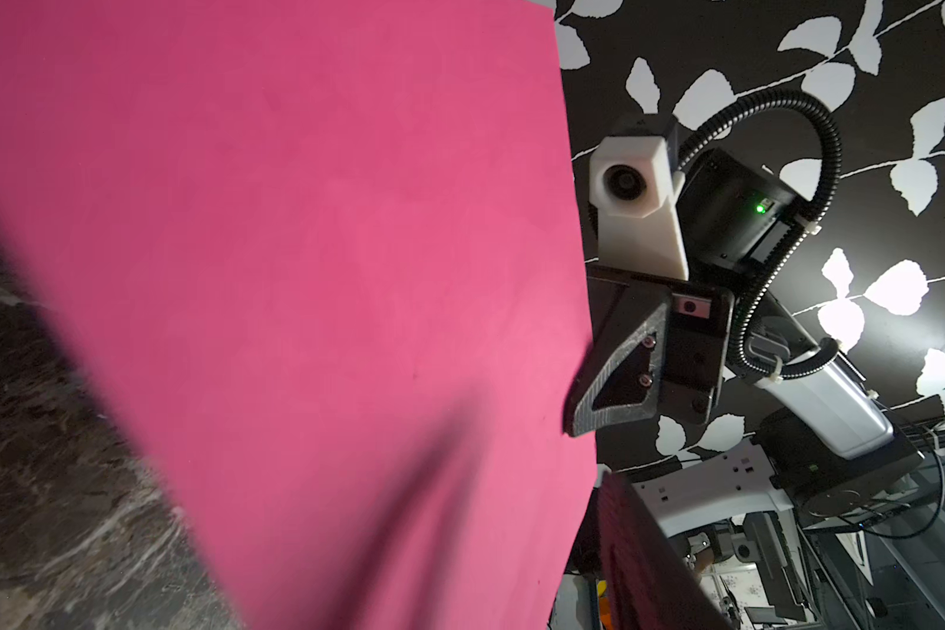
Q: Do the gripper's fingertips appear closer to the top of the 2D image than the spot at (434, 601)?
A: yes
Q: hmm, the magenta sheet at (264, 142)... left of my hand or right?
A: left
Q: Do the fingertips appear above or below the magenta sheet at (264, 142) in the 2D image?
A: below
